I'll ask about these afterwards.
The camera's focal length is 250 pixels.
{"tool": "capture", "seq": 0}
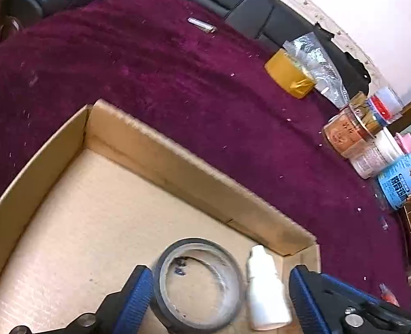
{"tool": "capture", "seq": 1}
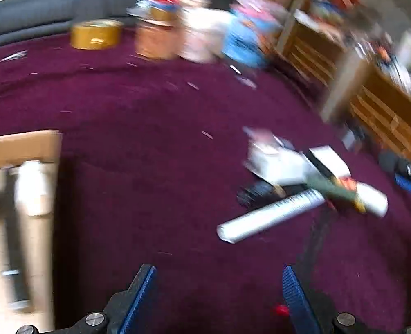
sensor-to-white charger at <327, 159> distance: 28.4 centimetres
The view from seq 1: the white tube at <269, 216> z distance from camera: 22.0 centimetres
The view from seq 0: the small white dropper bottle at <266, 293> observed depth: 15.0 centimetres
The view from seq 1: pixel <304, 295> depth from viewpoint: 7.8 centimetres
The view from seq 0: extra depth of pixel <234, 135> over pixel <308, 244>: 8.4 centimetres
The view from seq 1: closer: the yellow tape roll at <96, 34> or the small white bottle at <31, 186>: The small white bottle
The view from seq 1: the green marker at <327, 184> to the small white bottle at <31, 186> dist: 28.8 centimetres
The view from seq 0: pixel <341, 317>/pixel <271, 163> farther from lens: Pixel <271, 163>
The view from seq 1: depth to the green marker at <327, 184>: 25.1 centimetres
